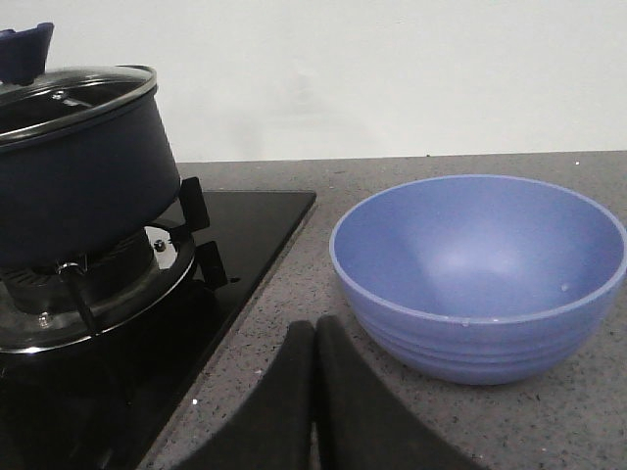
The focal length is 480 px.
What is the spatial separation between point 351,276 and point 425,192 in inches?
3.30

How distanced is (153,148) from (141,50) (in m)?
0.300

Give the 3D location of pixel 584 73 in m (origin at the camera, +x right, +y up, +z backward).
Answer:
(0.270, 0.153, -0.489)

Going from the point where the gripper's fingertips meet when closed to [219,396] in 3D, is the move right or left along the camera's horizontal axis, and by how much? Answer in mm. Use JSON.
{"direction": "left", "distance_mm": 57}

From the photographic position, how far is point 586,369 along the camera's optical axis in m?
0.256

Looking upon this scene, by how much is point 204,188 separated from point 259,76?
146mm

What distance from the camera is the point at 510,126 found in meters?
0.531

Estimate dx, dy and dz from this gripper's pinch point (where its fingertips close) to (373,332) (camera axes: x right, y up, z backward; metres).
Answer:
(0.027, -0.021, -0.118)

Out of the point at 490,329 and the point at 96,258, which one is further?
the point at 96,258

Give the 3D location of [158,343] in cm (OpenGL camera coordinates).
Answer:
(-10.5, -7.8, -31.8)

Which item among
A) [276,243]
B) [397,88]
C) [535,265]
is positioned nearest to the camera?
[535,265]

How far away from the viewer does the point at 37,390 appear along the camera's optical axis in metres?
0.296

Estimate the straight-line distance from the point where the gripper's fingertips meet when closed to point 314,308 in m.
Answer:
0.220

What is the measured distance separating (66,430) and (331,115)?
0.418 m

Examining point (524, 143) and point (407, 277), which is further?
point (524, 143)

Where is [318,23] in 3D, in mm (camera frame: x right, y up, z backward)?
(2, 217, -518)

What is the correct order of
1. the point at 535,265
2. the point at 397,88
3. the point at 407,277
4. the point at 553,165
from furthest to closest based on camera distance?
the point at 397,88 > the point at 553,165 > the point at 407,277 > the point at 535,265

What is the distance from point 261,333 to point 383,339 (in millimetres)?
113

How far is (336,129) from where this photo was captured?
1.891ft

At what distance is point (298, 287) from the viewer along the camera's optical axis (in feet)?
1.189

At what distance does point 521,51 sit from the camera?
19.34 inches

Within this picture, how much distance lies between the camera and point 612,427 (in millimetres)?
225

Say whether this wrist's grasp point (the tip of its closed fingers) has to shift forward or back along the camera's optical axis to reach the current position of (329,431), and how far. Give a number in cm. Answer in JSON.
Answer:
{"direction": "back", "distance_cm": 3.7}

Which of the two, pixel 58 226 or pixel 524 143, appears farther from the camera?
pixel 524 143

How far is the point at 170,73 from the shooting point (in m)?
0.585

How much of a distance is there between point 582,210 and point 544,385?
0.318 ft

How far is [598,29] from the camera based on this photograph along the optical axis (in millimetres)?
468
